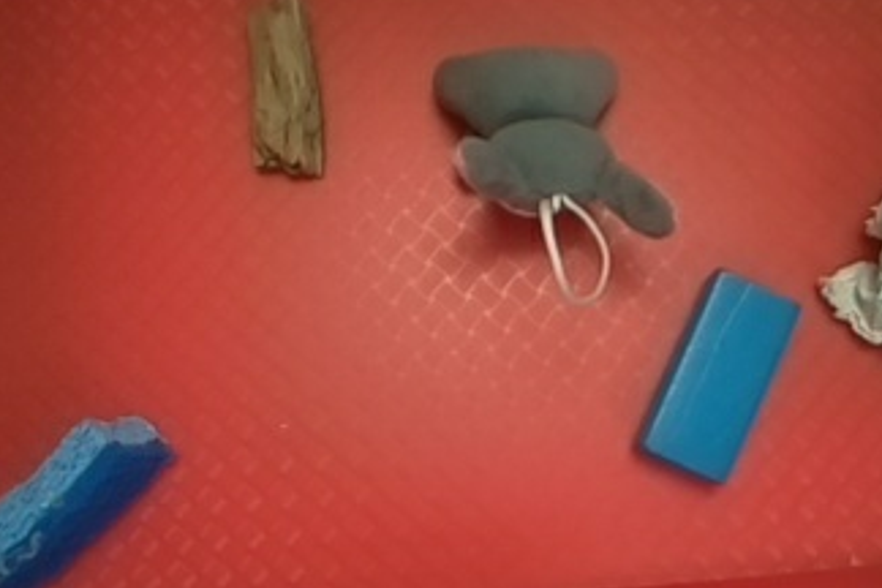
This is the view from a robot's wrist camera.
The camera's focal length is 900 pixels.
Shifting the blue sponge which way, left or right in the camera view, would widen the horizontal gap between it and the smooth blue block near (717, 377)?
Left
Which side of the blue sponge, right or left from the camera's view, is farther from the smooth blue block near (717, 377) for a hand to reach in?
Left
